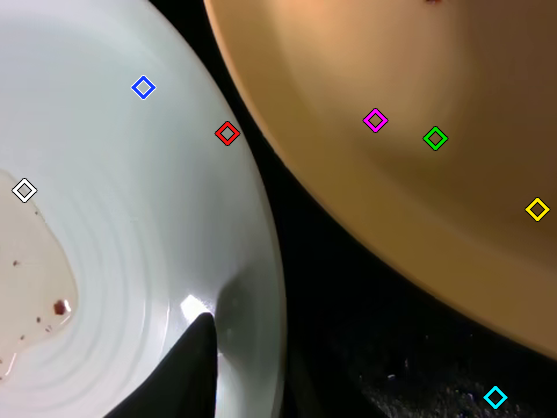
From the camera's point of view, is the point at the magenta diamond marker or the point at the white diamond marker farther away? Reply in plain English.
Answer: The point at the white diamond marker sits farther back.
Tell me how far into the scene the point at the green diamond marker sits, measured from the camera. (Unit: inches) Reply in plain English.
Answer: Somewhere near 3.1 in.
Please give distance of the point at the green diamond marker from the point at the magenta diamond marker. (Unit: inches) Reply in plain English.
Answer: Estimated: 0.5 in.
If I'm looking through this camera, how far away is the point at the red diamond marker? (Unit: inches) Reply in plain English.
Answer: About 3.5 in from the camera.
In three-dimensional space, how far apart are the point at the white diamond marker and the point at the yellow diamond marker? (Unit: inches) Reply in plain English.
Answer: My estimate is 5.1 in.
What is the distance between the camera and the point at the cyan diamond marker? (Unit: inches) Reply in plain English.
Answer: I'd say 3.6 in.
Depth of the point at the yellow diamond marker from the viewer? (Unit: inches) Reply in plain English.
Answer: Estimated at 3.0 in.
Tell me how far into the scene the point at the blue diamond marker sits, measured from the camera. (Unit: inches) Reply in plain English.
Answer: It's about 3.7 in away.
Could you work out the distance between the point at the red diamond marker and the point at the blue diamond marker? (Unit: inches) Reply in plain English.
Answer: approx 1.0 in
